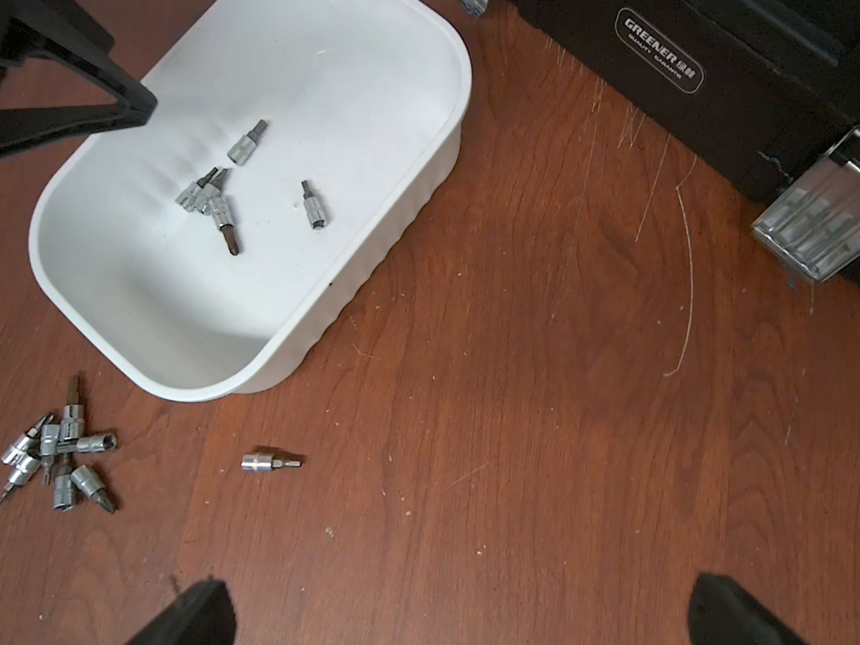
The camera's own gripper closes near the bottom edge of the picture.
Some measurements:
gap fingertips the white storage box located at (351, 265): 19.2 cm
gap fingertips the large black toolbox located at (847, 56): 23.7 cm
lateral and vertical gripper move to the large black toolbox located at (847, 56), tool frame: right: 15.0 cm; up: 9.4 cm
